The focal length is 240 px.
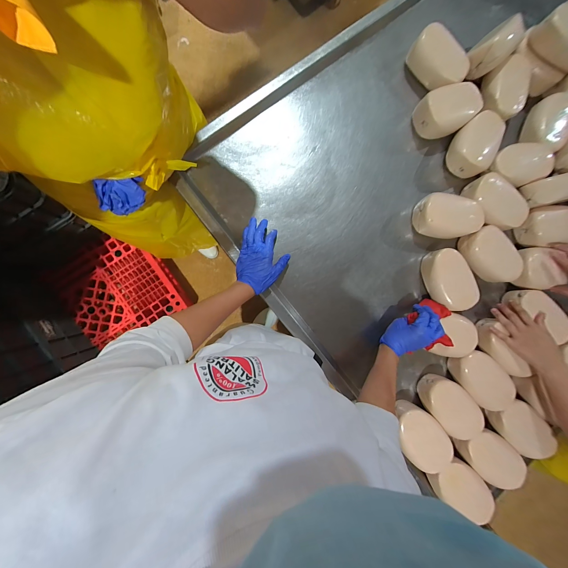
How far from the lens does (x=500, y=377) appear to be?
0.588m

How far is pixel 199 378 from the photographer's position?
21.5cm

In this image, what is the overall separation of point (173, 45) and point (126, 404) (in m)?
1.800

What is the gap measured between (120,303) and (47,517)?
1.219 m

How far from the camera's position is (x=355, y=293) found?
60.0 cm

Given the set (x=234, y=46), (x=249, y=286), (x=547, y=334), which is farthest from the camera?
(x=234, y=46)

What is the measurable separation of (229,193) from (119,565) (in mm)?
585

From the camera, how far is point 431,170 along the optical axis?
643mm

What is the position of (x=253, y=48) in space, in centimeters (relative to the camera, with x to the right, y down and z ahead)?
(-17.3, -131.6, 136.4)

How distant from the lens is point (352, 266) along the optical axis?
60.1 centimetres

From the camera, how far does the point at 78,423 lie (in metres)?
0.148

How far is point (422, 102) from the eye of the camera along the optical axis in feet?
1.931

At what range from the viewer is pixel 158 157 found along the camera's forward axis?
42.2 centimetres

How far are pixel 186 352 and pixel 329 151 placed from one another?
1.835 feet

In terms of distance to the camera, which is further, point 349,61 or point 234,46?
point 234,46

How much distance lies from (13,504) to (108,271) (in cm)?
123.8

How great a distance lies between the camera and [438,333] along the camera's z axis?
0.517m

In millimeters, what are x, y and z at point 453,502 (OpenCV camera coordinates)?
(374, 482, 539)

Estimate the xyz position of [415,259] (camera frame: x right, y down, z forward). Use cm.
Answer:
(33.3, -6.3, 61.8)

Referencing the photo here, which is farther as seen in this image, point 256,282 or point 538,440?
point 538,440

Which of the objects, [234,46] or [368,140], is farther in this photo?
[234,46]

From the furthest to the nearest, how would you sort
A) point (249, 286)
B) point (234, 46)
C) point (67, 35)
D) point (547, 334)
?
1. point (234, 46)
2. point (547, 334)
3. point (249, 286)
4. point (67, 35)

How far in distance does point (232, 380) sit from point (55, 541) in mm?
140
